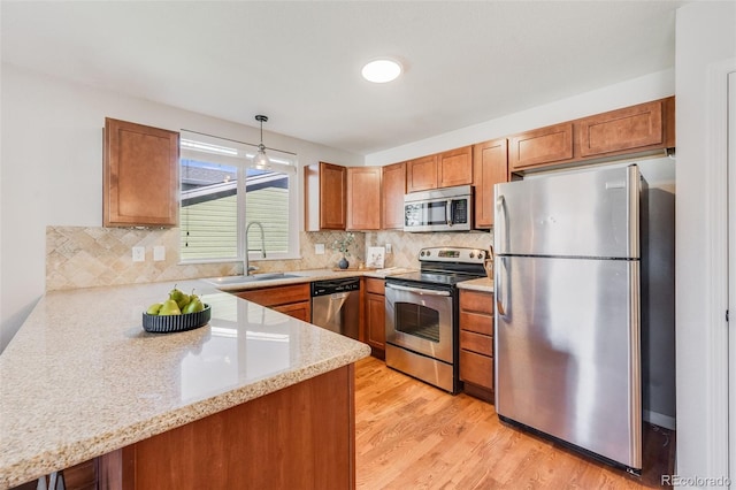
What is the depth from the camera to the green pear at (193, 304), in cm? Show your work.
Opposite edges: (182, 309), (204, 309)
Physical size across the line of sight: about 8.1 cm
Apparent size = 204 - 182 = 22 px
Focal length: about 310 px
Distance = focal length * physical size / apparent size = 310 * 8.1 / 22 = 114.1 cm
